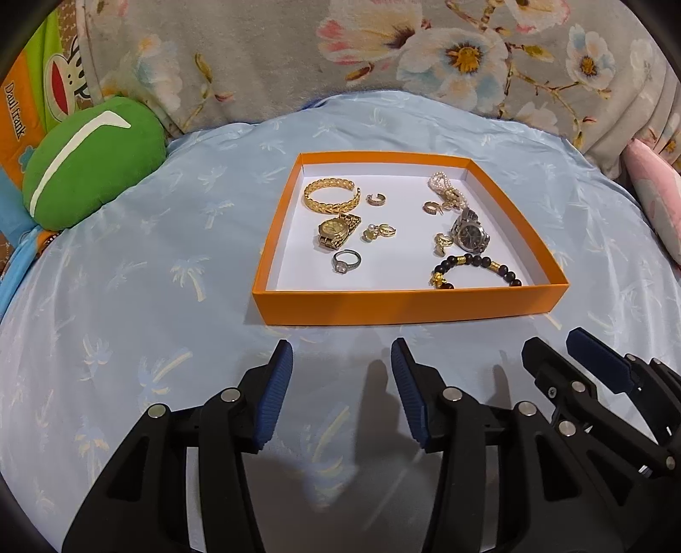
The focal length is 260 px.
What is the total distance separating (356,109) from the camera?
1.215ft

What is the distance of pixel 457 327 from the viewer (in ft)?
0.485

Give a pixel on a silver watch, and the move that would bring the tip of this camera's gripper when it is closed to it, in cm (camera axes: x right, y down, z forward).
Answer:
(468, 234), offset (10.4, -6.8, 6.1)

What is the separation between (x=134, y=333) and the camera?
0.474ft

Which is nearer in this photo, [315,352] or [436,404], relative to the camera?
[436,404]

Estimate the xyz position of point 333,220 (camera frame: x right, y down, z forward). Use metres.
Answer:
(-0.005, -0.044, 0.204)

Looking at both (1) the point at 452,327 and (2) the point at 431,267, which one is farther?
(2) the point at 431,267

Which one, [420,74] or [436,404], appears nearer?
[436,404]

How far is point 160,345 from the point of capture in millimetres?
140

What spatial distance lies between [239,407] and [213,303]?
11.2 centimetres

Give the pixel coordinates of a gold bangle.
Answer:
[330,198]

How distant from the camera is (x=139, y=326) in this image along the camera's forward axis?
5.85 inches

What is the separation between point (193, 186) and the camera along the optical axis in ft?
0.953

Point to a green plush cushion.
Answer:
(92,162)

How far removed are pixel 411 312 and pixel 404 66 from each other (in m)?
0.443

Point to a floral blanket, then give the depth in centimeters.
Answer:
(383, 55), 32.6 centimeters

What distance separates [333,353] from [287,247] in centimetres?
9.8

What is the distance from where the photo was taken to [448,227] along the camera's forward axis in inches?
8.66

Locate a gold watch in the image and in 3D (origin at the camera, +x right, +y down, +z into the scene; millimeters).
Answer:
(334,230), at (-4, -35, 196)

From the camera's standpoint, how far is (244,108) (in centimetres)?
40.4

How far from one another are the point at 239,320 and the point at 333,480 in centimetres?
10.9

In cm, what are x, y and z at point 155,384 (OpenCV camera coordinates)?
(-11.3, 6.6, 12.0)

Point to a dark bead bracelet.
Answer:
(477, 268)
